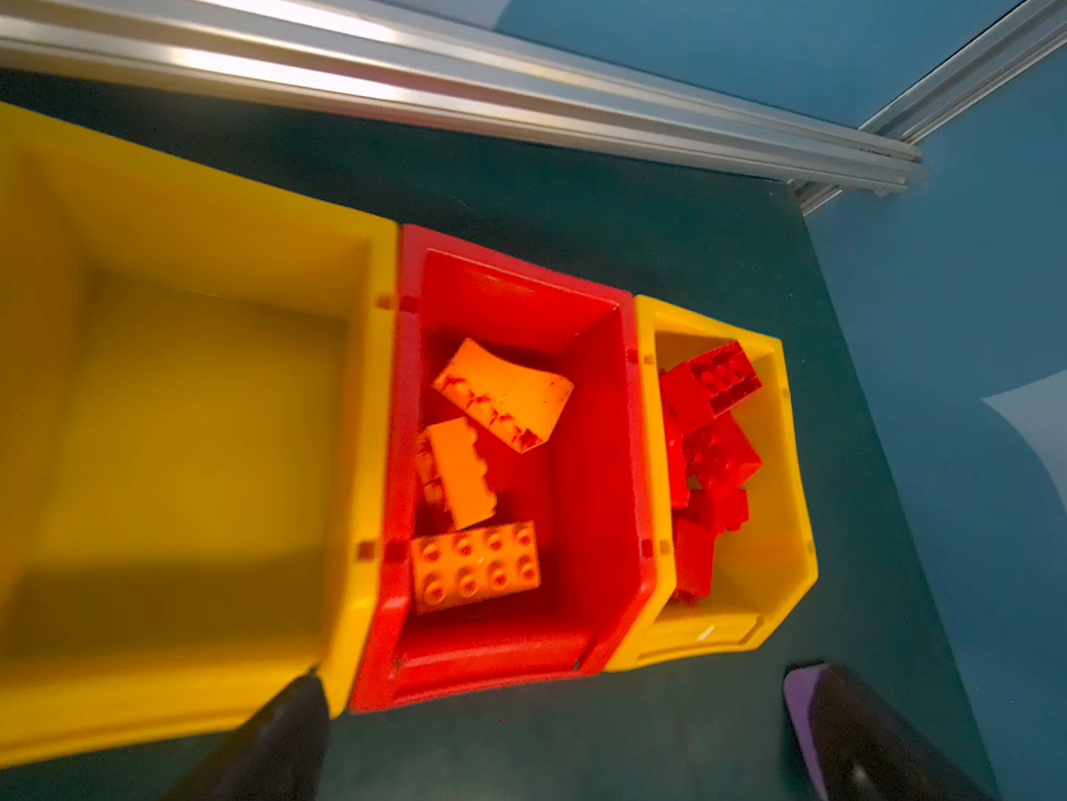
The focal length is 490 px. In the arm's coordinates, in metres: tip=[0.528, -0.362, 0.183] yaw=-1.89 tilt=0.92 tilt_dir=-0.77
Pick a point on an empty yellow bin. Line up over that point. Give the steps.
Empty yellow bin: pixel (176, 231)
Going straight down, the gripper lands at: (400, 645)
Error right in the image ≈ -0.098 m
Error up in the image ≈ 0.136 m
Image right, in the arm's axes = (cos(yaw), sin(yaw)) = (cos(-1.89), sin(-1.89)) = (-0.314, -0.949)
Image up, in the arm's axes = (-sin(yaw), cos(yaw)) = (0.949, -0.314)
Move = error right × image right + error up × image up = -0.098 × (-0.314, -0.949) + 0.136 × (0.949, -0.314) = (0.160, 0.050) m
New position = tip + move = (0.528, -0.362) + (0.160, 0.050) = (0.688, -0.312) m
Length of the move = √(0.160² + 0.050²) = 0.168 m
Already lined up (within 0.02 m)? 0.168 ≥ 0.02, so no
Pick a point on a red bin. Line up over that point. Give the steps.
Red bin: pixel (514, 269)
Going straight down, the gripper lands at: (400, 645)
Error right in the image ≈ 0.026 m
Error up in the image ≈ 0.147 m
Image right, in the arm's axes = (cos(yaw), sin(yaw)) = (cos(-1.89), sin(-1.89)) = (-0.314, -0.949)
Image up, in the arm's axes = (-sin(yaw), cos(yaw)) = (0.949, -0.314)
Move = error right × image right + error up × image up = 0.026 × (-0.314, -0.949) + 0.147 × (0.949, -0.314) = (0.131, -0.071) m
New position = tip + move = (0.528, -0.362) + (0.131, -0.071) = (0.659, -0.433) m
Length of the move = √(0.131² + (-0.071)²) = 0.149 m
Already lined up (within 0.02 m)? 0.149 ≥ 0.02, so no
